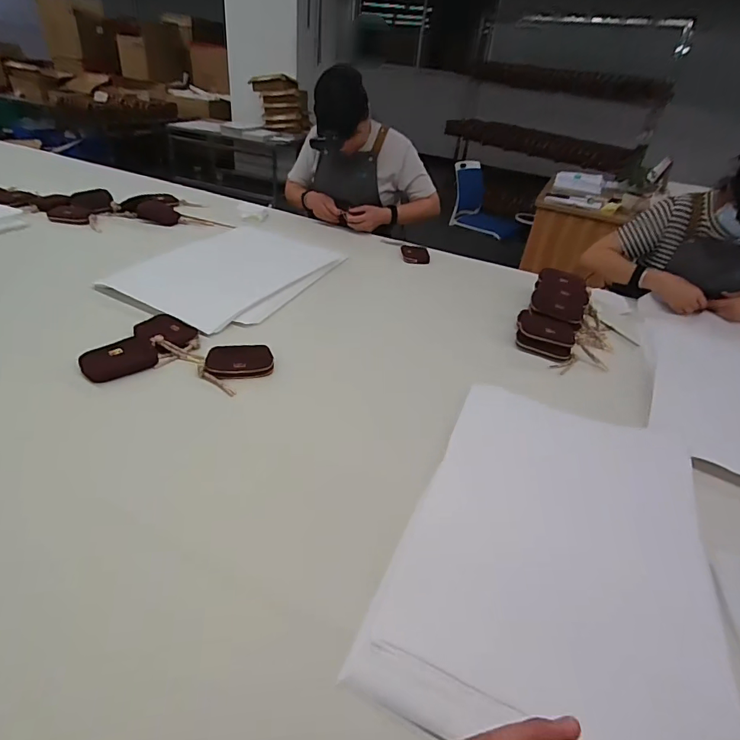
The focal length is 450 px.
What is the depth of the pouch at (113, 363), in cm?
77.8
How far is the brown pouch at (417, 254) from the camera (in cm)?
140.4
